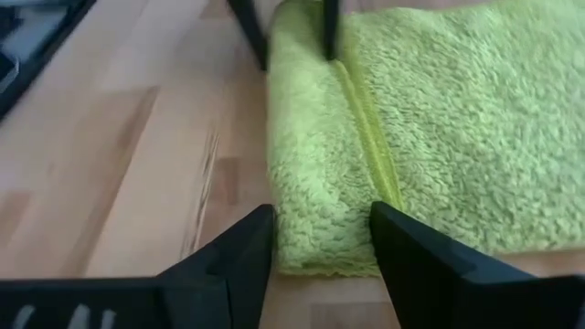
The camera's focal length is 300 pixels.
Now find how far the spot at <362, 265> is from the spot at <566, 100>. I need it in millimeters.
117 mm
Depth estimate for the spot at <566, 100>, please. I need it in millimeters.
129 mm
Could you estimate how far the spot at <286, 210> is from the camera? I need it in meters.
0.107 m
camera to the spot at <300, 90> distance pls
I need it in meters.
0.137 m
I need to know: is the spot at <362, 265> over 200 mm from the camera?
no
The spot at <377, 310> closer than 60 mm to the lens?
no
